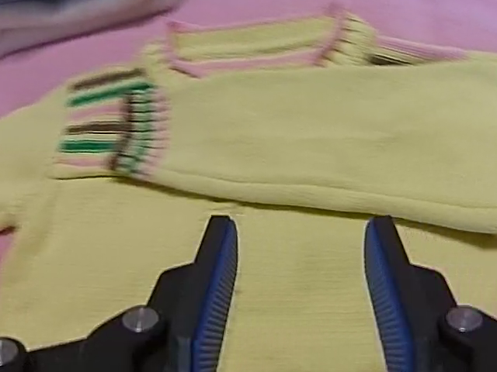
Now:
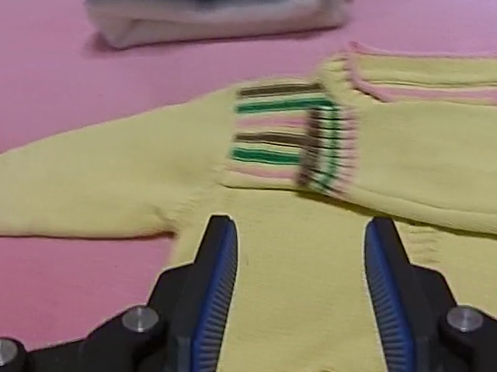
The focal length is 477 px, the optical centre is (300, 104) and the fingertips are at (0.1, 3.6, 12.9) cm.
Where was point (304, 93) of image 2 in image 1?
[127, 79]
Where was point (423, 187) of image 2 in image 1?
[227, 161]
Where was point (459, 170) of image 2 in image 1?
[263, 141]
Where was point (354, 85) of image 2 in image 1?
[171, 65]
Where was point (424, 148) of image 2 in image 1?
[231, 121]
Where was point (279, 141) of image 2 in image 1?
[101, 129]
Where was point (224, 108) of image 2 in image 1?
[60, 104]
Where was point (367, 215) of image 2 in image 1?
[177, 196]
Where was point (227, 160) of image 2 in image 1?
[56, 154]
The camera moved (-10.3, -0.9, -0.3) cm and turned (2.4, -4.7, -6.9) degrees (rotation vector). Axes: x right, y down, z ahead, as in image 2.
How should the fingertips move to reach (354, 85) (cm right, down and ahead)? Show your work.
Same point in image 1: (171, 65)
Lens distortion: small
Corrected for the turn = (171, 65) rotated by (-2.4, 4.7, 6.9) degrees = (217, 73)
Disparity in x = 217 − 354 = -137 px
Pixels from centre = 217 − 300 = -83 px
Depth = (focal length × move right − pixels from centre × move ahead) / disparity = (477 × (-10.3) − (-83) × (-0.3)) / (-137) = (-4913.1 − 24.9) / (-137) = -4938 / (-137) = 36.0 cm
Right of the camera = (x − centre x) × depth / focal length = (354 − 300) × 36.0 / 477 = 4.1 cm
Down from the camera = (y − centre y) × depth / focal length = (85 − 104) × 36.0 / 477 = -1.4 cm
Offset = (right, down, depth) − fingertips = (4.1, -1.4, 36.0) − (0.1, 3.6, 12.9) = (4.0, -5.0, 23.1) cm
Between the fingers? no
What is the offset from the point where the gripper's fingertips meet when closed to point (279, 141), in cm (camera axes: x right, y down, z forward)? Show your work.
Same point in image 1: (101, 129)
Lens distortion: too large to triangulate
Depth ≈ 33.1 cm
Right of the camera = (x − centre x) × depth / focal length = (279 − 300) × 33.1 / 477 = -1.5 cm
Down from the camera = (y − centre y) × depth / focal length = (141 − 104) × 33.1 / 477 = 2.6 cm
Offset = (right, down, depth) − fingertips = (-1.5, 2.6, 33.1) − (0.1, 3.6, 12.9) = (-1.6, -1.0, 20.2) cm
Between the fingers? no
